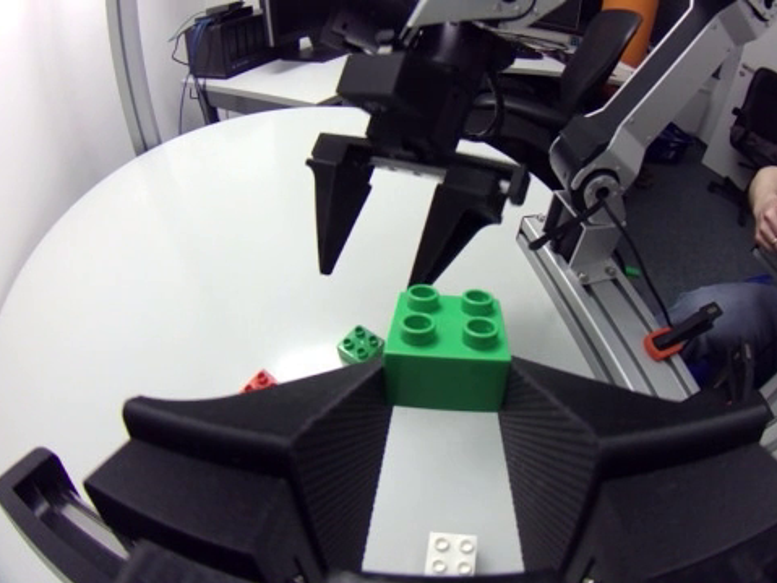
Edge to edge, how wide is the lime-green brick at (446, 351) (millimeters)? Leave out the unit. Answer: 33
